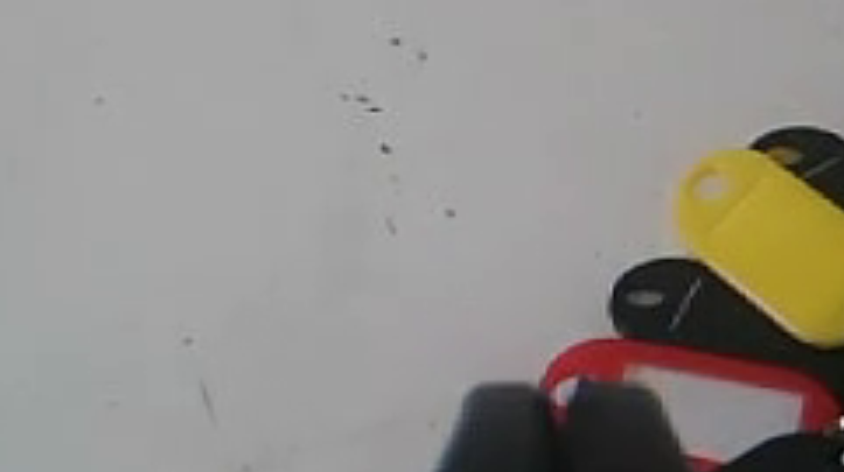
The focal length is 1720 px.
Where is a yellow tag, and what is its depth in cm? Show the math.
Pixel: (786, 242)
Opposite edges: (749, 297), (823, 199)
Apparent span = sqrt((823 - 749)^2 + (297 - 199)^2) = 123 px
Actual span ≈ 2.0 cm
Depth = focal length * actual span / apparent span = 1720 * 2.0 / 123 = 28.0 cm
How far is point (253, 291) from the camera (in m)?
0.294
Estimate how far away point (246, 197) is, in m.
0.309
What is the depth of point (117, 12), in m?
0.346
